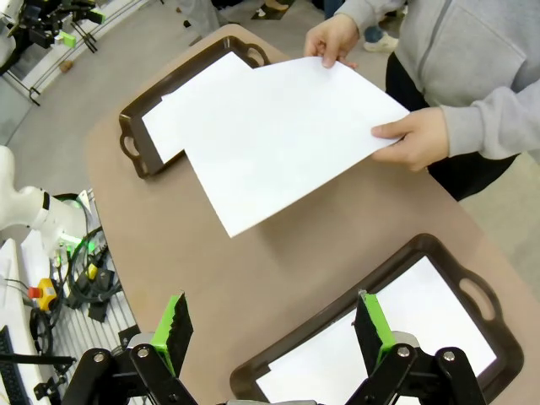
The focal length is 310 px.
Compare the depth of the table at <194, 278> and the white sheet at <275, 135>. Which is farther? The table sits farther back.
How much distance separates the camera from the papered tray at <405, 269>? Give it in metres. 0.432 m.
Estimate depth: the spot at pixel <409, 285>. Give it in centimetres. Approximately 42.3 cm.
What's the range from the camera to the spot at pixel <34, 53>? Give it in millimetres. About 2577 mm.
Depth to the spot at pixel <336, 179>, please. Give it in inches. It's 20.7 in away.
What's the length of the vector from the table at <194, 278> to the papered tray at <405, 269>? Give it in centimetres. 35.9 cm or so.
